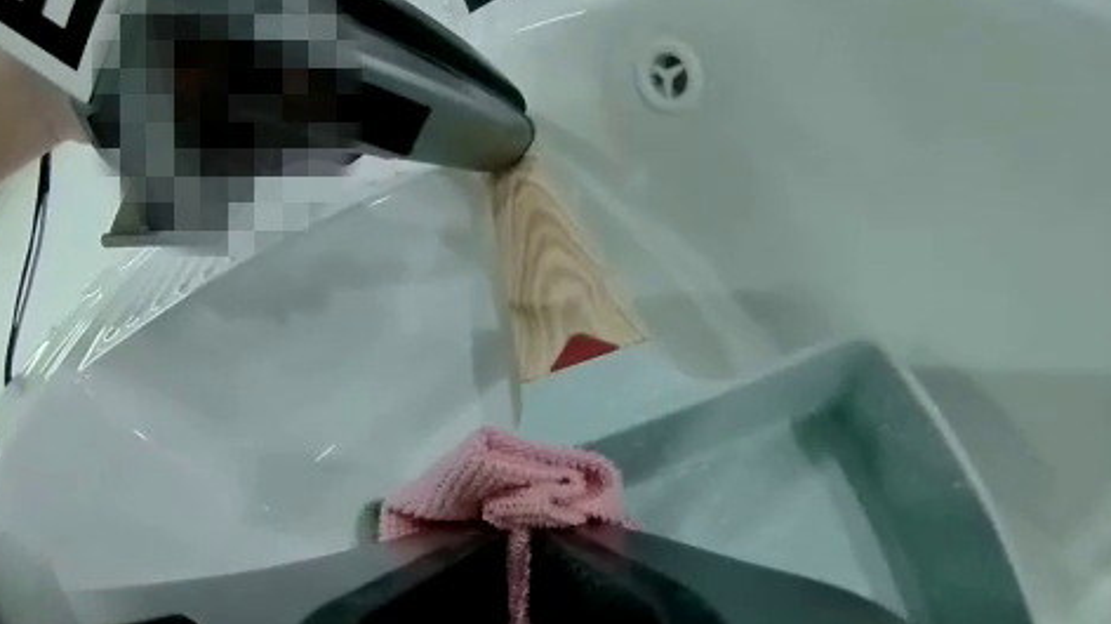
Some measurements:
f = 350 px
Question: To grasp the wooden handle, what opening width is needed in inches?
Answer: 1.4 inches

Question: Work out how far the scrubber is from the camera's viewpoint. (in inches)
Answer: 4.1 inches

